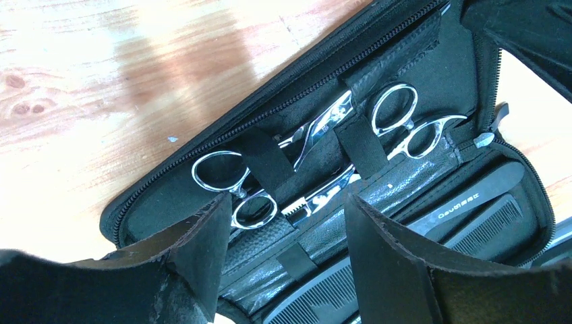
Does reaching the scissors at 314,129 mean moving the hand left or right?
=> Right, no doubt.
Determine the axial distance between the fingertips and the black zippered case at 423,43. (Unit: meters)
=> 0.055 m along the approach axis.
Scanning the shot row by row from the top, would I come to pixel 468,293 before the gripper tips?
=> No.
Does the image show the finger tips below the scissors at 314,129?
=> Yes.
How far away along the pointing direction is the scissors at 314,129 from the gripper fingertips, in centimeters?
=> Roughly 2.5 cm.
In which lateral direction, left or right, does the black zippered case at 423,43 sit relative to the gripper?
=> Going by the photo, right.
